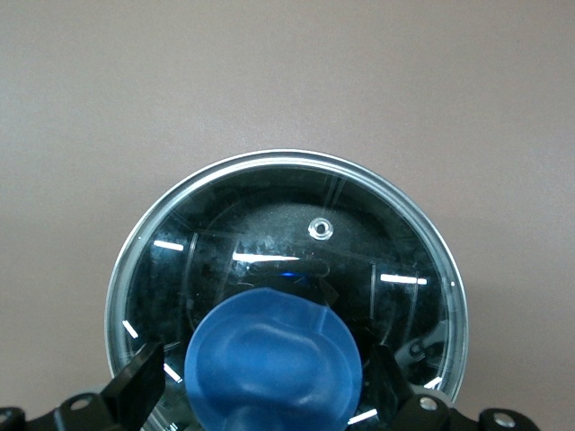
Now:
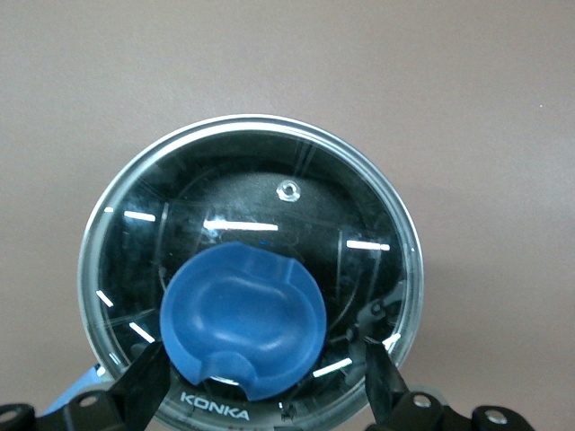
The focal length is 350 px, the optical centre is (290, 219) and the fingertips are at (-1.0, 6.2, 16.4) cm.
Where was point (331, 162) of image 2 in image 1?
[364, 195]
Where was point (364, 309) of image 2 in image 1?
[401, 349]
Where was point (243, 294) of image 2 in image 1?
[272, 343]
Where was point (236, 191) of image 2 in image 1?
[265, 222]
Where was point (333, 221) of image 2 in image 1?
[366, 254]
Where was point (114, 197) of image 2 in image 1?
[145, 229]
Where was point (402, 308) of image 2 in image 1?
[444, 350]
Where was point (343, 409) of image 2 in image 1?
out of view
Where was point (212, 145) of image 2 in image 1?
[242, 180]
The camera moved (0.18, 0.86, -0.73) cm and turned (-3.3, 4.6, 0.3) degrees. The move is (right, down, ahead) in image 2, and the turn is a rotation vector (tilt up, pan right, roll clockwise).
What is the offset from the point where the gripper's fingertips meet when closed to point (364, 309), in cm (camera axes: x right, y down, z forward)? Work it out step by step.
Match in image 1: (401, 349)
Lens distortion: small, but there's too little parallax to triangulate reliably
Estimated depth ≈ 21.6 cm
Right of the camera = (x - centre x) * depth / focal length = (364 - 290) * 21.6 / 350 = 4.6 cm
Down from the camera = (y - centre y) * depth / focal length = (309 - 219) * 21.6 / 350 = 5.6 cm
Offset = (right, down, depth) - fingertips = (4.6, 5.6, 21.6) - (-1.0, 6.2, 16.4) = (5.6, -0.6, 5.2) cm
Between the fingers? no
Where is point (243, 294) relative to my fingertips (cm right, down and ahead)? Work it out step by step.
Match in image 1: (272, 343)
Lens distortion: small
Without the rotation = (272, 343) rotated by (3.3, -4.6, -0.3) degrees = (245, 322)
Shift in y = 322 - 294 = 28 px
Pixels from centre = 322 - 219 = 103 px
Depth = (focal length * move down - pixels from centre * move ahead) / shift = (350 * 0.86 - 103 * (-0.73)) / 28 = (301 - (-75.19)) / 28 = 376.19 / 28 = 13.4 cm
Right of the camera = (x - centre x) * depth / focal length = (243 - 290) * 13.4 / 350 = -1.8 cm
Down from the camera = (y - centre y) * depth / focal length = (294 - 219) * 13.4 / 350 = 2.9 cm
Offset = (right, down, depth) - fingertips = (-1.8, 2.9, 13.4) - (-1.0, 6.2, 16.4) = (-0.8, -3.3, -3.0) cm
Between the fingers? no
